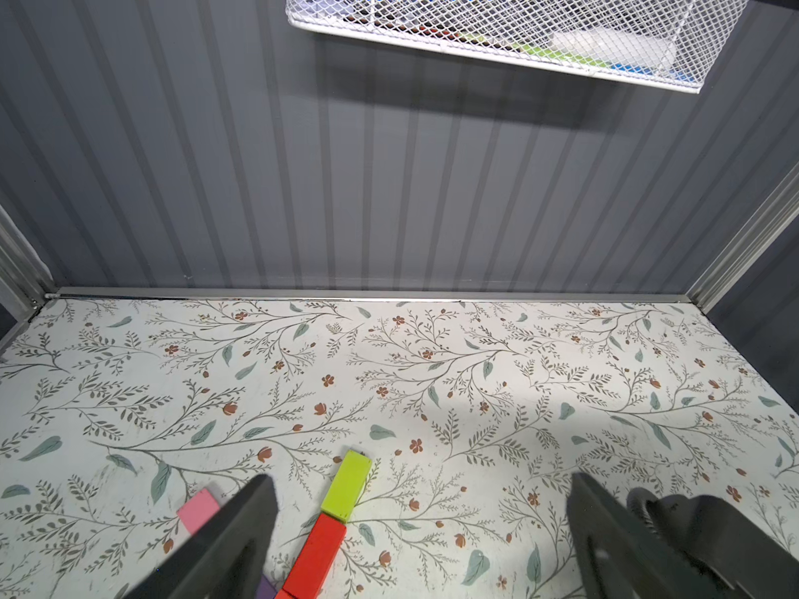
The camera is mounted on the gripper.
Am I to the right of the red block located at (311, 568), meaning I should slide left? yep
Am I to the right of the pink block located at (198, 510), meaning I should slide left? yep
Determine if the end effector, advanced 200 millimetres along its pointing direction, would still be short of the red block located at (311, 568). nope
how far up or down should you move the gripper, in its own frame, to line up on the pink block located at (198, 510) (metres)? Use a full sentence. The up/down move of the end effector in its own frame that lines it up with the pink block located at (198, 510) is 0.223 metres down.
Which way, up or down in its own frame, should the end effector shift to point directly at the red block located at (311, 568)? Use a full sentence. In the gripper's own frame, pointing straight at the red block located at (311, 568) requires the gripper to move down.
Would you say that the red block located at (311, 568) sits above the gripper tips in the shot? Nope.
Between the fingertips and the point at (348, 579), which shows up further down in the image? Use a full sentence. The point at (348, 579) is further down in the image.
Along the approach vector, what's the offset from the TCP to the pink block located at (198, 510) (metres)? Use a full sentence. Along the gripper's pointing direction, the pink block located at (198, 510) lies ahead of the fingertips by 0.137 metres.
